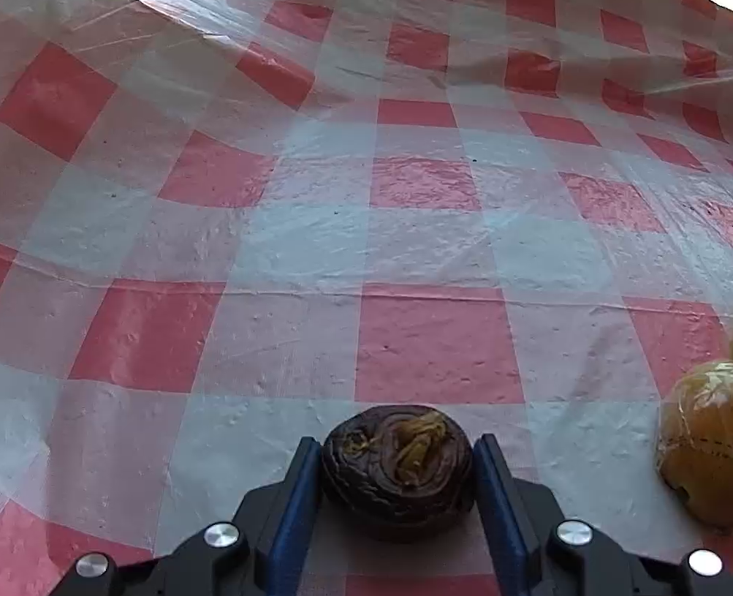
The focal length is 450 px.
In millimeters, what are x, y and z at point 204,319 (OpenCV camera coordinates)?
(-63, 7, 169)

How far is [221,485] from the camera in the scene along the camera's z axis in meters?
0.121

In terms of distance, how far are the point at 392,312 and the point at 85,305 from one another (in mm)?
133

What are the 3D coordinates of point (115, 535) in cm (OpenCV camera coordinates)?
(-7.8, 6.9, 10.7)

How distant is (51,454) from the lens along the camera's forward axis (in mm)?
123

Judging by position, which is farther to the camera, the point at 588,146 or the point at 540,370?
the point at 588,146

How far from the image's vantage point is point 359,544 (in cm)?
10.9

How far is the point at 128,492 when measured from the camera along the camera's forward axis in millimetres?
117

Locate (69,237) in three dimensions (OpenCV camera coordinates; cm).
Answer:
(-14.5, -3.3, 18.5)

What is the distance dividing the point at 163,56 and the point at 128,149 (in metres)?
0.067

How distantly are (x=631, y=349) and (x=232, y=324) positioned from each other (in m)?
0.156

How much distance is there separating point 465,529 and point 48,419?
0.150 metres

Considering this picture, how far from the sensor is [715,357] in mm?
152

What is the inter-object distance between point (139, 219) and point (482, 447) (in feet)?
0.632

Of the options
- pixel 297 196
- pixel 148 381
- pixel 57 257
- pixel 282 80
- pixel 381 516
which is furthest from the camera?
pixel 282 80

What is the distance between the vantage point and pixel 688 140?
13.52 inches

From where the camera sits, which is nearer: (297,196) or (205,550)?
(205,550)

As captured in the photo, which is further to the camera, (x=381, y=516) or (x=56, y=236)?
(x=56, y=236)

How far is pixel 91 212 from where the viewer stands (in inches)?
7.71

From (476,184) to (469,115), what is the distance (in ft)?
0.368

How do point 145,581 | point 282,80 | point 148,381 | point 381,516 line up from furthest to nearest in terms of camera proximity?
point 282,80 → point 148,381 → point 381,516 → point 145,581

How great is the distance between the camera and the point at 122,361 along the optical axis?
15.3cm

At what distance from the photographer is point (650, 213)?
0.230 metres
